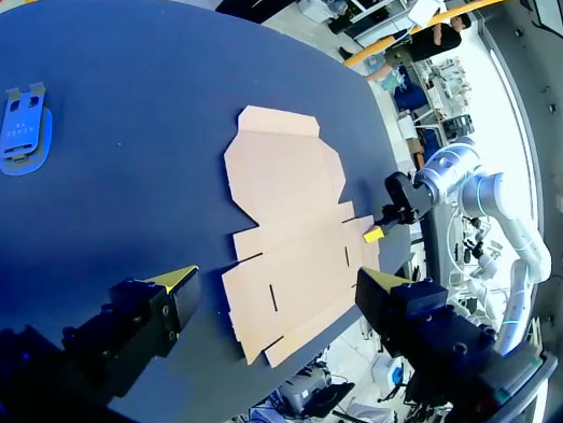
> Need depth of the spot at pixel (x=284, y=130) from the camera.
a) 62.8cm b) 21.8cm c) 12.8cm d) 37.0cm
d
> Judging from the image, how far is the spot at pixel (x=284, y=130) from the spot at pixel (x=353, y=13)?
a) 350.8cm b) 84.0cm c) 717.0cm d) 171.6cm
a
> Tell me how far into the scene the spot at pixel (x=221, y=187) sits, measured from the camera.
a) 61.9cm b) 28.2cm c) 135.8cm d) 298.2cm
b
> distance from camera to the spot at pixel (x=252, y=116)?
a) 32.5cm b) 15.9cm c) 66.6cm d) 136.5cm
a
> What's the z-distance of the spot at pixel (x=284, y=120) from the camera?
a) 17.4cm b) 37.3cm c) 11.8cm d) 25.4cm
b
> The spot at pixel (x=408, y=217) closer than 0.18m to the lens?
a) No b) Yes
a
